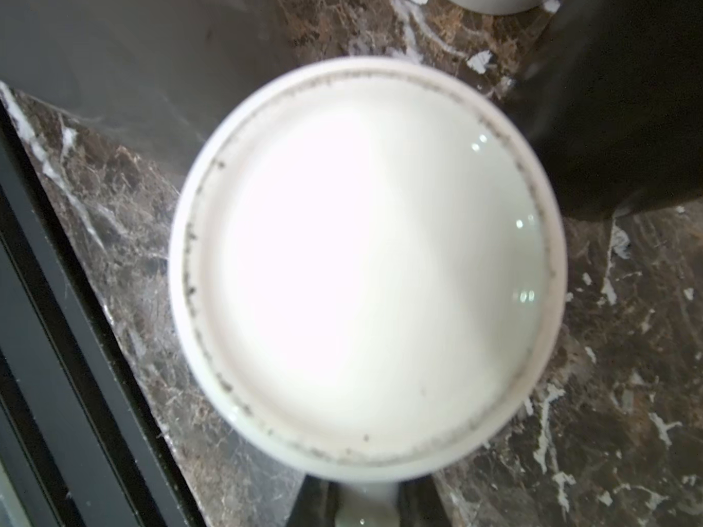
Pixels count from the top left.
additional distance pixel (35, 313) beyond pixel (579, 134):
0.05 m
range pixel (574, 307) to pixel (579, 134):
0.07 m
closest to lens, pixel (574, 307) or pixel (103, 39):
pixel (103, 39)
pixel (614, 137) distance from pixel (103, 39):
0.13 m
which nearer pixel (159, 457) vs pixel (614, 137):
pixel (614, 137)
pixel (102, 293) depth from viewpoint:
0.15 m
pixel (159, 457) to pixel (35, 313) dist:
0.08 m
